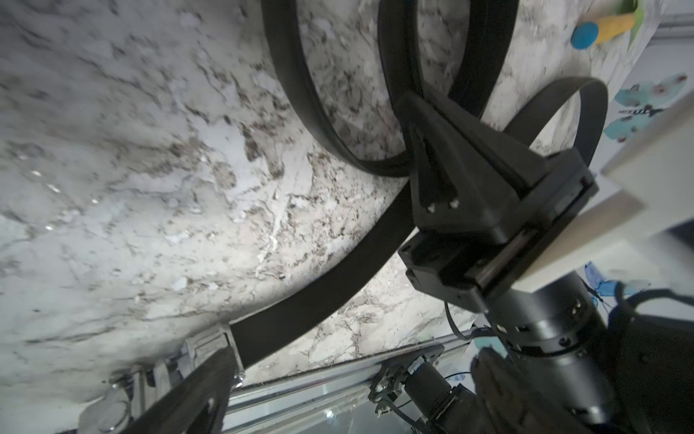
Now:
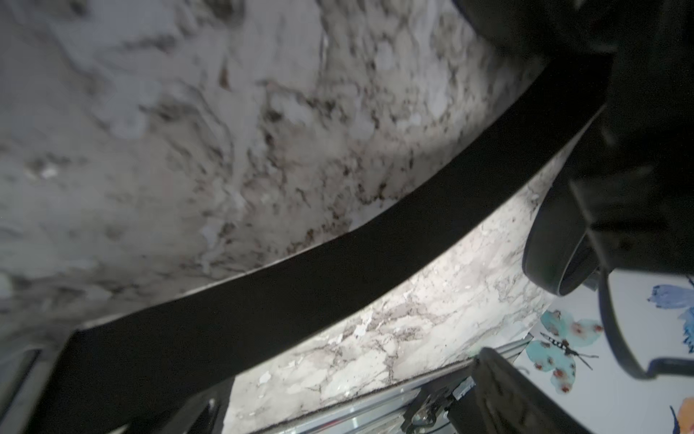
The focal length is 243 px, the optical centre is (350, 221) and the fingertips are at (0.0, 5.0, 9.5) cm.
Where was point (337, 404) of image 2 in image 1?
[320, 368]
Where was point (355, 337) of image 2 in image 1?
[331, 317]
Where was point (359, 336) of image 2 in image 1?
[333, 317]
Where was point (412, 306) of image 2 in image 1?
[367, 297]
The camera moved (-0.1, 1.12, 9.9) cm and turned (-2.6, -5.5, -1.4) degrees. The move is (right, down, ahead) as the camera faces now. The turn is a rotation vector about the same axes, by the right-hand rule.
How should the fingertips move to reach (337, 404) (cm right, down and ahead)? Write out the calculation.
Same point in image 1: (320, 368)
Lens distortion: small
Corrected for the turn = (320, 368) rotated by (2.6, 5.5, 1.4) degrees = (341, 352)
Parallax in y = 352 - 404 = -52 px
Pixels from centre = 352 - 221 = 131 px
Depth = (focal length · move down - pixels from centre · move ahead) / parallax = (243 · 1.12 - 131 · 9.9) / (-52) = (272.16 - 1296.9) / (-52) = -1024.74 / (-52) = 19.7 cm
Right of the camera ≈ -1.0 cm
Down from the camera ≈ 13.9 cm
From the fingertips = (right, down, depth) - fingertips = (-1.0, 13.9, 19.7) - (0.0, 5.0, 9.5) = (-1.0, 8.9, 10.2) cm
Between the fingers? no
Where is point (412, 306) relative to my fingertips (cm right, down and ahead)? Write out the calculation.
Same point in image 1: (367, 297)
Lens distortion: small
Corrected for the turn = (367, 297) rotated by (2.6, 5.5, 1.4) degrees = (389, 286)
Parallax in x = 389 - 412 = -23 px
Pixels from centre = 389 - 350 = 39 px
Depth = (focal length · move right - pixels from centre · move ahead) / parallax = (243 · (-0.1) - 39 · 9.9) / (-23) = (-24.3 - 386.1) / (-23) = -410.4 / (-23) = 17.8 cm
Right of the camera ≈ 4.6 cm
Down from the camera ≈ 5.8 cm
From the fingertips = (right, down, depth) - fingertips = (4.6, 5.8, 17.8) - (0.0, 5.0, 9.5) = (4.6, 0.8, 8.3) cm
Between the fingers? no
